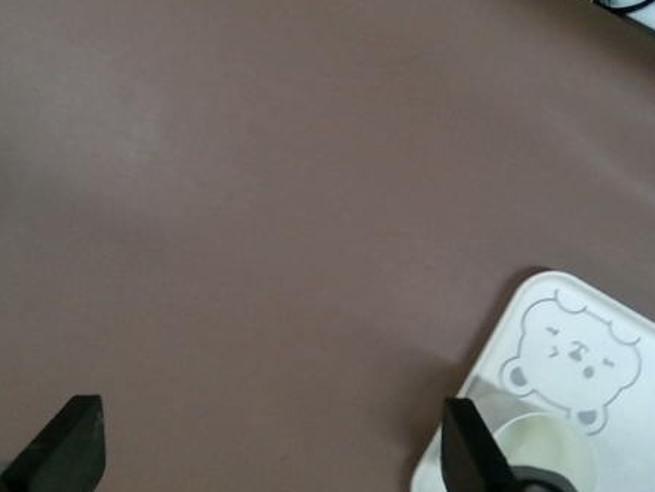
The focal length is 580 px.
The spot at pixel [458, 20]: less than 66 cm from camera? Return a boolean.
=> True
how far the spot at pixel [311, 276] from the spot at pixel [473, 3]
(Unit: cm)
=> Around 25.6 cm, point to point.
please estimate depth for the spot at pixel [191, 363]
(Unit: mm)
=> 449 mm, roughly.
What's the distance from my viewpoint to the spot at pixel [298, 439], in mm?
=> Approximately 454 mm.
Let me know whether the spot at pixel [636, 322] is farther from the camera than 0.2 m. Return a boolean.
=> True
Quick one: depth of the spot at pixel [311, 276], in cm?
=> Looks like 45.3 cm.
